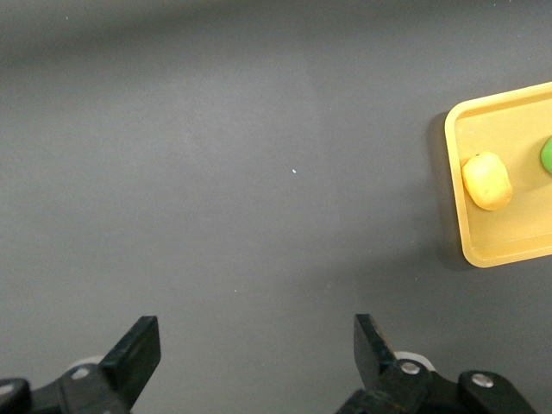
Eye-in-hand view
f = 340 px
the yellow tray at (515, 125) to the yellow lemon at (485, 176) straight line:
11.2 centimetres
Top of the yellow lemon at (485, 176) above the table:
5.1 centimetres
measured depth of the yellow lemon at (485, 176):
49.2 centimetres
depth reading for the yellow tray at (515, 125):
52.3 centimetres
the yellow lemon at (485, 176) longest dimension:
8.7 centimetres
